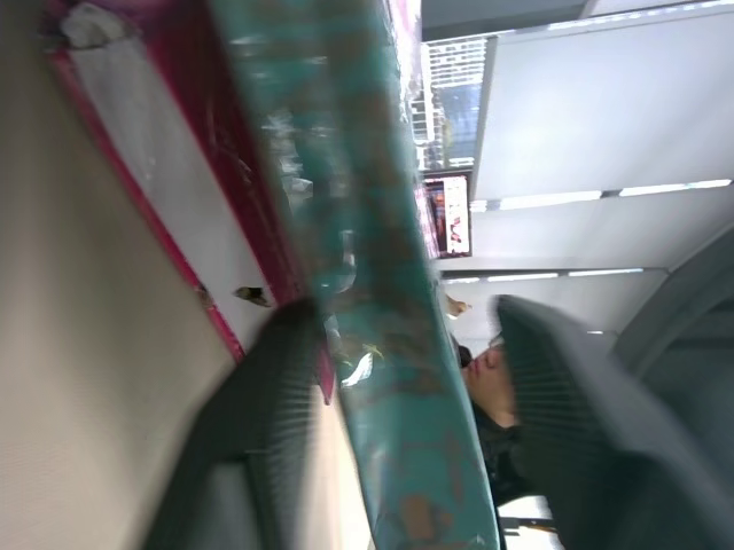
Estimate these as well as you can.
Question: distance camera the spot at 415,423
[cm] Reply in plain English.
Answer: From the lens, the spot at 415,423 is about 10.5 cm away.

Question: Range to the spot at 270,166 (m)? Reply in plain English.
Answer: The camera sees the spot at 270,166 at a depth of 0.084 m.

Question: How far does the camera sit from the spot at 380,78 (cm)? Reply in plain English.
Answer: The spot at 380,78 is at a depth of 7.9 cm.

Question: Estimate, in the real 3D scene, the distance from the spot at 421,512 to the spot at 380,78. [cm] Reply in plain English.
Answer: The distance separating the spot at 421,512 and the spot at 380,78 is roughly 10.0 cm.

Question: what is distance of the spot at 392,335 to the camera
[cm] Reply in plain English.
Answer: Relative to the camera, the spot at 392,335 sits at a depth of 9.6 cm.

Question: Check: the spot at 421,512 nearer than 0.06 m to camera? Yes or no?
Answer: no

